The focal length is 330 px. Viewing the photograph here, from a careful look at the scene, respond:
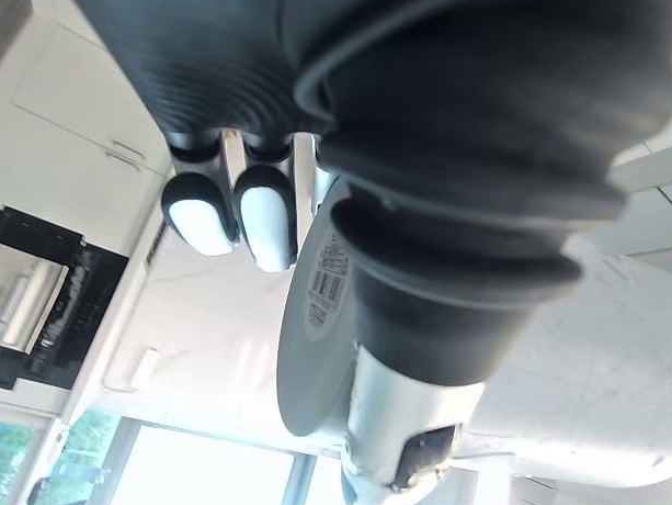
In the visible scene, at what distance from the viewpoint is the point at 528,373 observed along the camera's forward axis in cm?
9.4

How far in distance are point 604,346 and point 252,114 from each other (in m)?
0.118

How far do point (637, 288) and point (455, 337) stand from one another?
0.297ft

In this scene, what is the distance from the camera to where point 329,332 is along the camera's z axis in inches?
4.06

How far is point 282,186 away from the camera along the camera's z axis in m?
0.106

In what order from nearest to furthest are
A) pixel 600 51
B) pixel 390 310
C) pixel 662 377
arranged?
pixel 600 51 < pixel 390 310 < pixel 662 377

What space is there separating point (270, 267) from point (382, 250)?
0.082 meters

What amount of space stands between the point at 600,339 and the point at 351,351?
7.6 centimetres

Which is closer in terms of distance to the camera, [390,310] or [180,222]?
[390,310]

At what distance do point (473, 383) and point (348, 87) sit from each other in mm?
62

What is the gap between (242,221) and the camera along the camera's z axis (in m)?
0.113

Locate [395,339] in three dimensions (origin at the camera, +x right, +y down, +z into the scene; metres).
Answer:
(0.012, 0.018, 0.067)

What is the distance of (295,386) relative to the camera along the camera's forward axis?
0.118 m

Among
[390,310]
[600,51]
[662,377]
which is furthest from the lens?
[662,377]

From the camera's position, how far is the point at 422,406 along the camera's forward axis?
0.231 ft

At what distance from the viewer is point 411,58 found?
48mm

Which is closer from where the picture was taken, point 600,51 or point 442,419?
point 600,51

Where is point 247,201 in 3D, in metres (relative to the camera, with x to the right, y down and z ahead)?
(-0.028, -0.016, 0.107)

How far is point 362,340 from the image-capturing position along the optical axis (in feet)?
0.246

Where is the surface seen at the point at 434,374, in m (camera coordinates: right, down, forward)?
(0.020, 0.025, 0.067)

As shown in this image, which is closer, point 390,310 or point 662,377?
point 390,310

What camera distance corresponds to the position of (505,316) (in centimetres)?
6.2

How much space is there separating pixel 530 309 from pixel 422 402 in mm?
29
